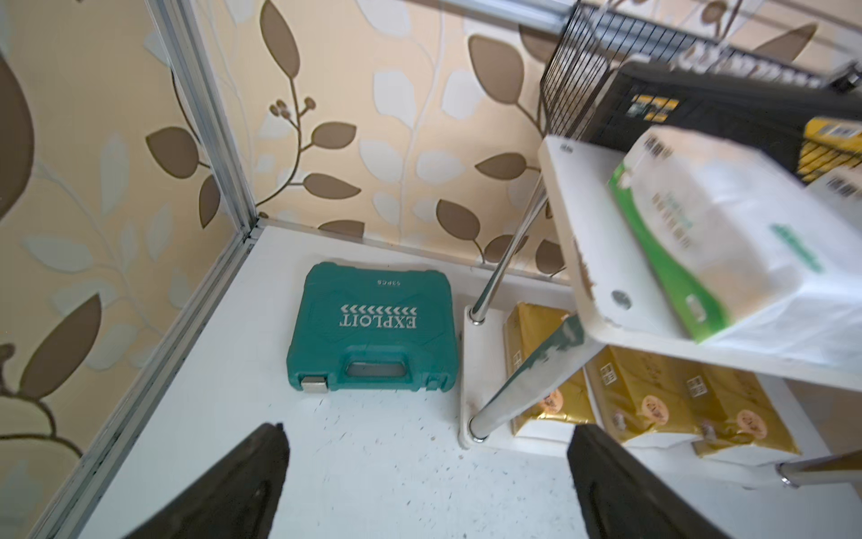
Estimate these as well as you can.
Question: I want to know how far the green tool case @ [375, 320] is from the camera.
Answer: Roughly 463 millimeters.

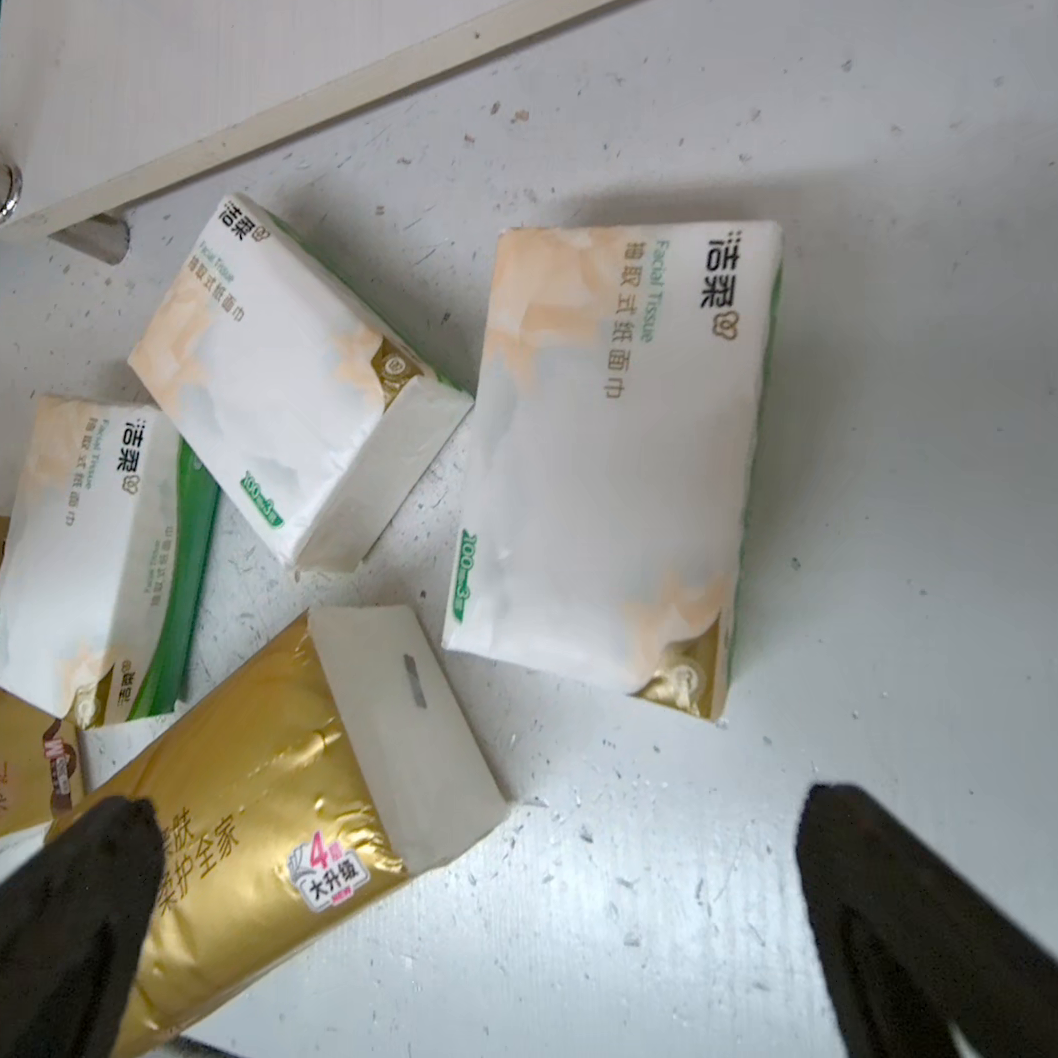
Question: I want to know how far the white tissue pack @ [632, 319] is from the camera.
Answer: Roughly 208 millimeters.

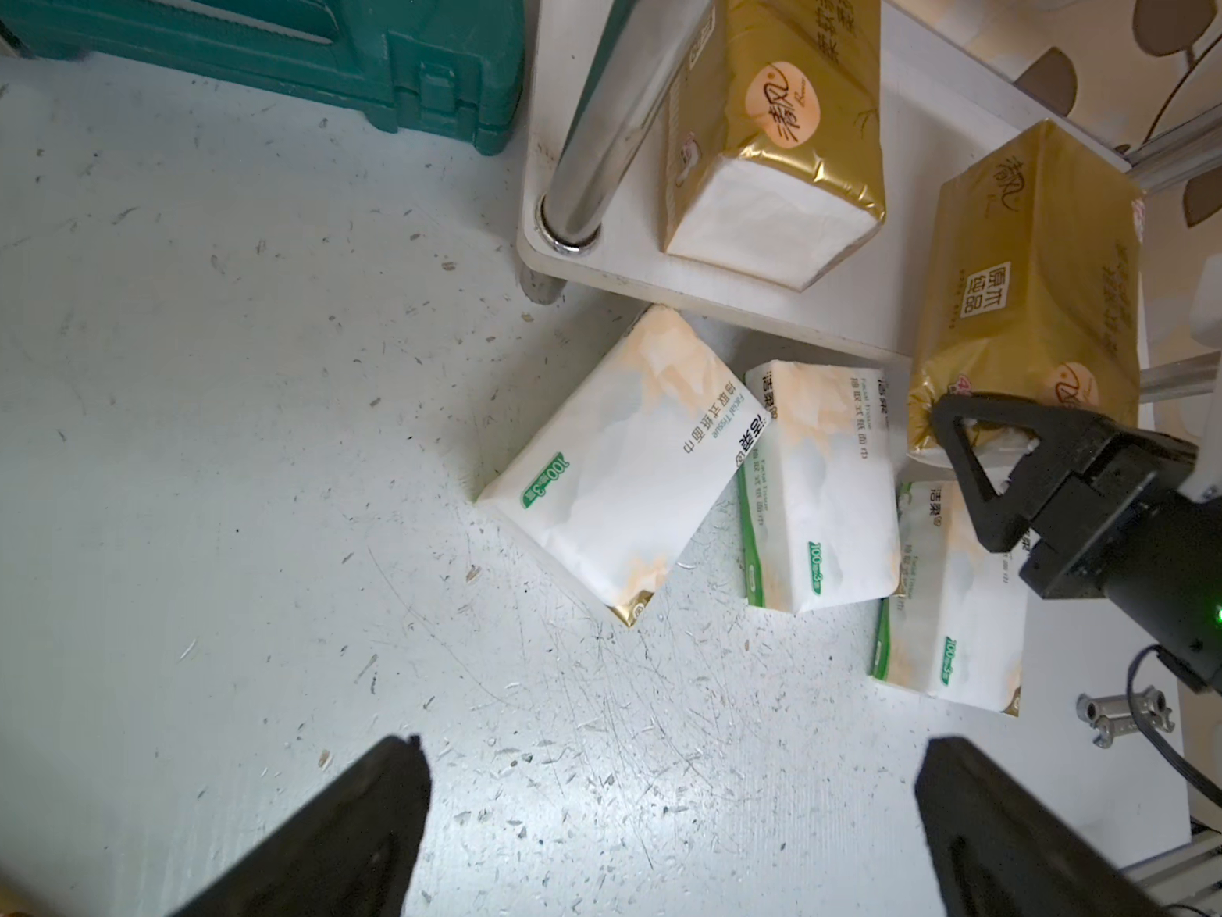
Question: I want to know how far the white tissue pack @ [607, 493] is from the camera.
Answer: Roughly 240 millimeters.

